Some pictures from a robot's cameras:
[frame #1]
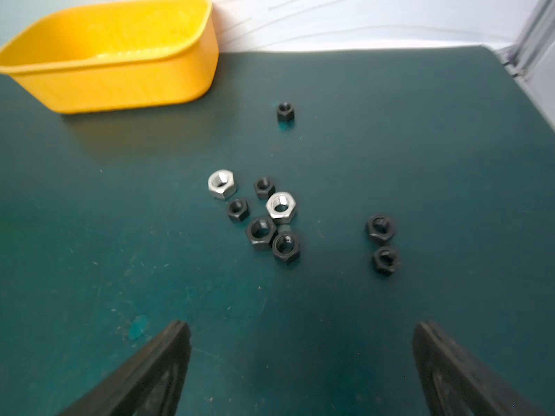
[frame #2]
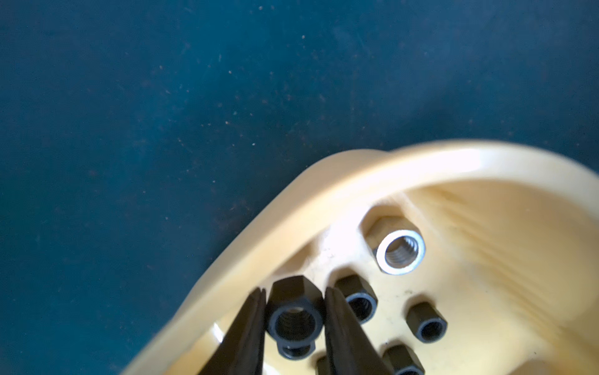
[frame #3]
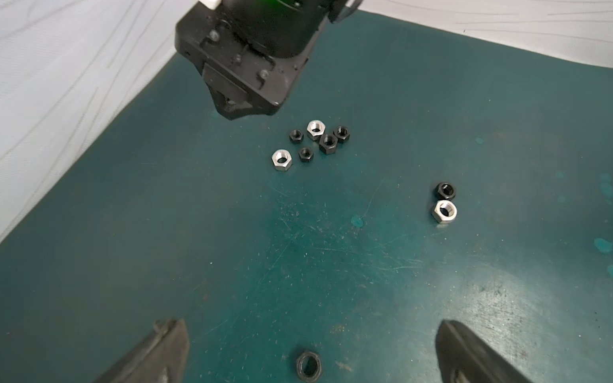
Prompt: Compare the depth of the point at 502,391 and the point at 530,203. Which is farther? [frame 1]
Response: the point at 530,203

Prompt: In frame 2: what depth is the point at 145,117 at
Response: about 9.0 cm

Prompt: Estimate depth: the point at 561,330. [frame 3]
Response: about 26.4 cm

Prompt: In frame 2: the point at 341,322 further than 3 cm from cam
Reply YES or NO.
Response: YES

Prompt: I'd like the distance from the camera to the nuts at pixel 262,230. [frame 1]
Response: about 20.7 cm

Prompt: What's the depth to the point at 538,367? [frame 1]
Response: about 13.6 cm

